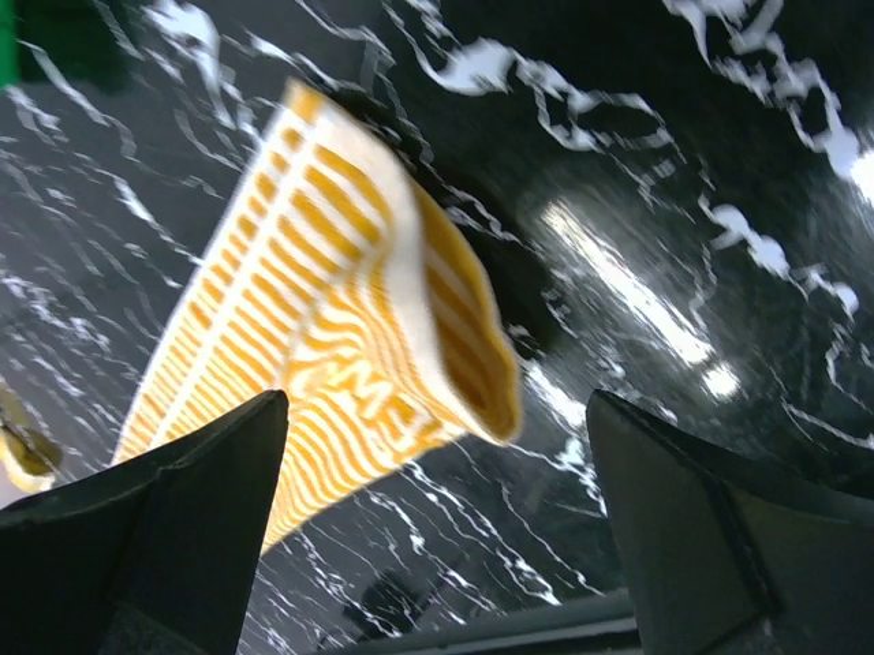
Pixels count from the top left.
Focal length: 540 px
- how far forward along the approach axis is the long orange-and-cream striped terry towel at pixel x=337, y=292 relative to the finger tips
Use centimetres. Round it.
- Still 9 centimetres.
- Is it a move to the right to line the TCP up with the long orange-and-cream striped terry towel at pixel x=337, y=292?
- Nope
